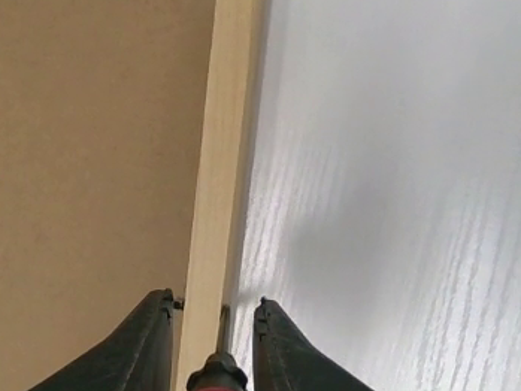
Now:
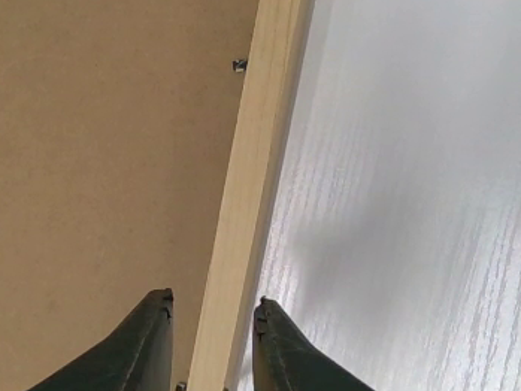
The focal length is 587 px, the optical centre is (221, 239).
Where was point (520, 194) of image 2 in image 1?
[488, 191]
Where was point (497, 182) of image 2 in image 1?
[467, 179]
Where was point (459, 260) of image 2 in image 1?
[429, 254]
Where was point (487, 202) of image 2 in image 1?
[457, 198]
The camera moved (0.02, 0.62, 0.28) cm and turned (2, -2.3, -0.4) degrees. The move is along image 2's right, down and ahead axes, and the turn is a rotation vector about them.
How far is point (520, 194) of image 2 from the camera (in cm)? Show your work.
In image 1: (488, 191)
Lens distortion: small
Corrected for the turn = (488, 191) rotated by (-2, 2.3, 0.4) degrees = (517, 213)
Parallax in y = 213 − 194 = 19 px
Pixels from centre = 213 − 239 = -26 px
Depth = (focal length × move down − pixels from centre × move ahead) ÷ parallax = (587 × 0.62 − (-26) × 0.28) ÷ 19 = (363.94 − (-7.28)) ÷ 19 = 371.22 ÷ 19 = 19.5 cm
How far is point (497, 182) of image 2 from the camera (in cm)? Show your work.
In image 1: (467, 179)
Lens distortion: small
Corrected for the turn = (467, 179) rotated by (-2, 2.3, 0.4) degrees = (495, 201)
Parallax in y = 201 − 182 = 19 px
Pixels from centre = 201 − 239 = -38 px
Depth = (focal length × move down − pixels from centre × move ahead) ÷ parallax = (587 × 0.62 − (-38) × 0.28) ÷ 19 = (363.94 − (-10.64)) ÷ 19 = 374.58 ÷ 19 = 19.7 cm
